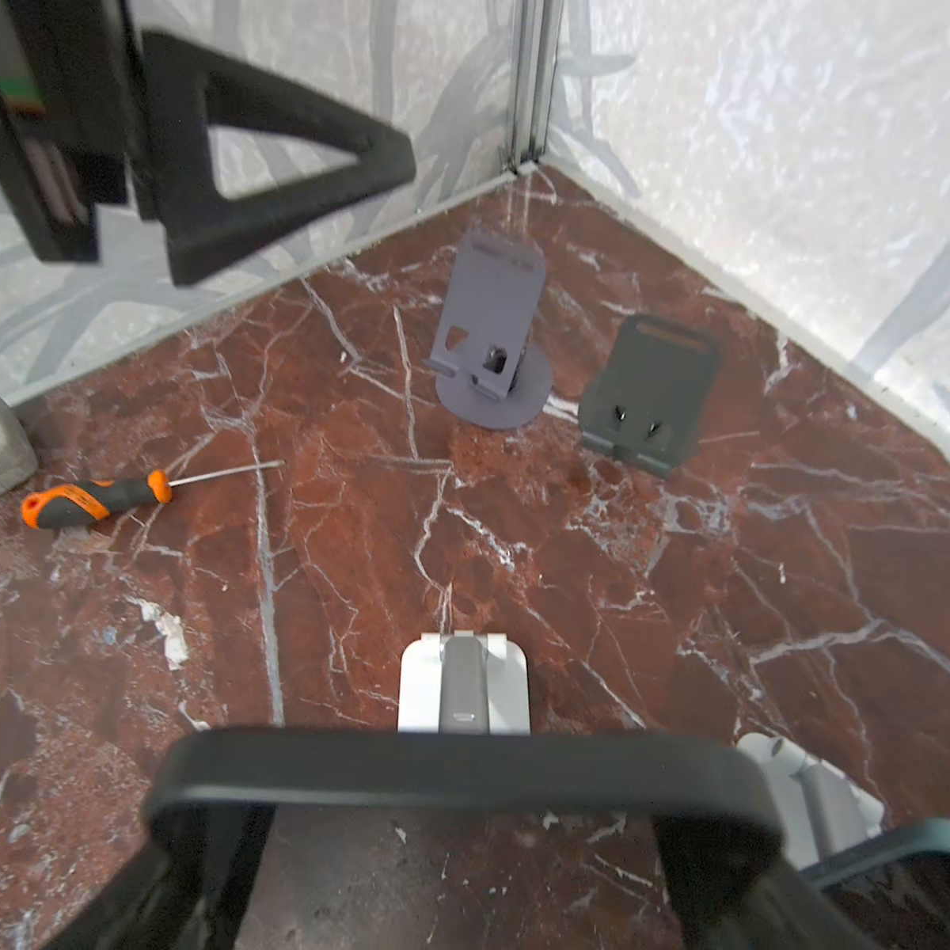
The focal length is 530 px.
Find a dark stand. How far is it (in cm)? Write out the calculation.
Location: (647, 393)
Edge pixels: (625, 462), (677, 323)
Apparent size = √((677 - 625)² + (462 - 323)²) = 148 px
Physical size ≈ 8.4 cm
Depth = focal length × physical size / apparent size = 530 × 8.4 / 148 = 30.1 cm
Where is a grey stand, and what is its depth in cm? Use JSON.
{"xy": [492, 346], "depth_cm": 33.6}
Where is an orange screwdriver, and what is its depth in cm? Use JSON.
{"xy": [92, 501], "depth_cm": 32.3}
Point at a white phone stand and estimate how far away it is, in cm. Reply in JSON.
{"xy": [463, 686], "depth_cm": 23.7}
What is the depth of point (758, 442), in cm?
36.2
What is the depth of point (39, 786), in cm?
26.4
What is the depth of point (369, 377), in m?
0.396
